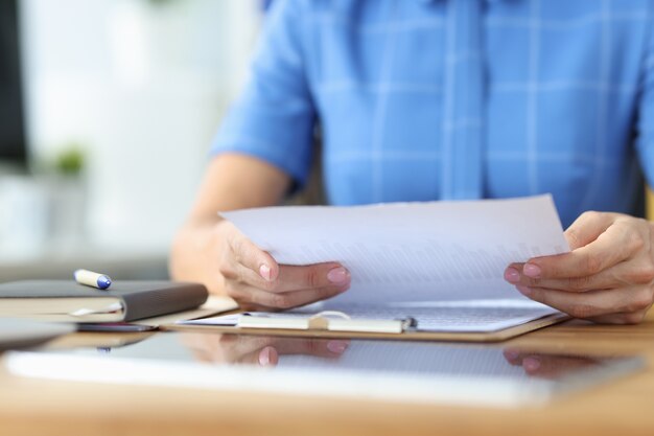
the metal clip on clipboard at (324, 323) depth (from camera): 95 cm
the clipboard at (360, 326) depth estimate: 94 cm
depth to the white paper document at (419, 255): 101 cm
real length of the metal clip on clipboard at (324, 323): 11 cm
